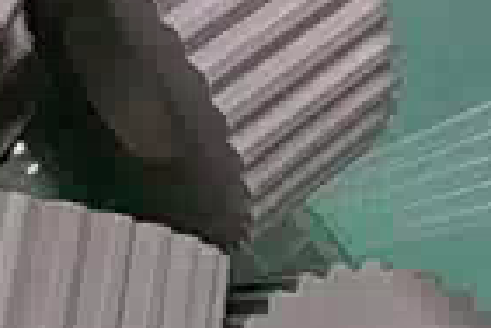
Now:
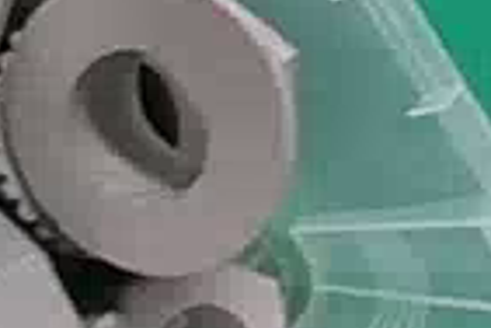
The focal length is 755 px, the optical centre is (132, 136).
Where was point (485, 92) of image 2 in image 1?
out of view
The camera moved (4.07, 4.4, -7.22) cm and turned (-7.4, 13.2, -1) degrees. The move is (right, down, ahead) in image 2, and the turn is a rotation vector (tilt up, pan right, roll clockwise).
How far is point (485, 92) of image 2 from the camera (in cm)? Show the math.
In image 1: out of view, so can't triangulate
Depth ~ 45.1 cm
